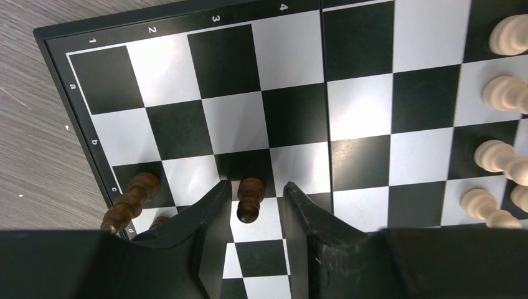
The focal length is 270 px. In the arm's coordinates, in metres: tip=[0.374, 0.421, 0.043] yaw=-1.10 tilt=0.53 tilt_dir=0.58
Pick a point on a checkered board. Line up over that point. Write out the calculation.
Checkered board: pixel (325, 93)
Going straight down, the gripper lands at: (255, 185)
Error right in the picture ≈ 0.036 m
Error up in the picture ≈ 0.050 m
Picture right, in the arm's axes = (cos(yaw), sin(yaw)) = (cos(-1.10), sin(-1.10)) = (0.454, -0.891)
Picture up, in the arm's axes = (-sin(yaw), cos(yaw)) = (0.891, 0.454)
Move = error right × picture right + error up × picture up = 0.036 × (0.454, -0.891) + 0.050 × (0.891, 0.454) = (0.061, -0.009) m
New position = tip + move = (0.374, 0.421) + (0.061, -0.009) = (0.435, 0.412) m
Distance to move = √(0.061² + (-0.009)²) = 0.062 m
Lined up already (within 0.02 m)? 0.062 ≥ 0.02, so no
